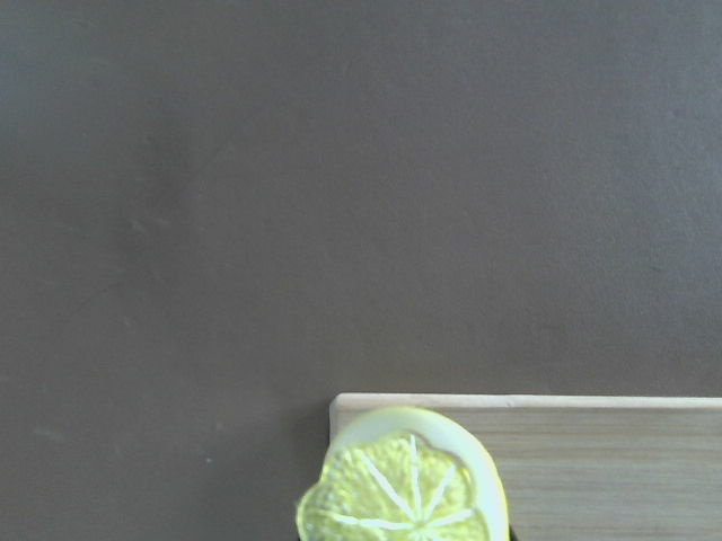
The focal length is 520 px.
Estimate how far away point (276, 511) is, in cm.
20.4
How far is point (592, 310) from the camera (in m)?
0.203
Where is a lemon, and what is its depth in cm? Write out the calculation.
Pixel: (407, 476)
Edges: (322, 473), (496, 473)
Apparent size = 496 - 322 = 174 px
Actual size ≈ 4.8 cm
Distance from the camera = focal length · actual size / apparent size = 520 · 4.8 / 174 = 14.3 cm
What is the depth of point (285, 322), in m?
0.211
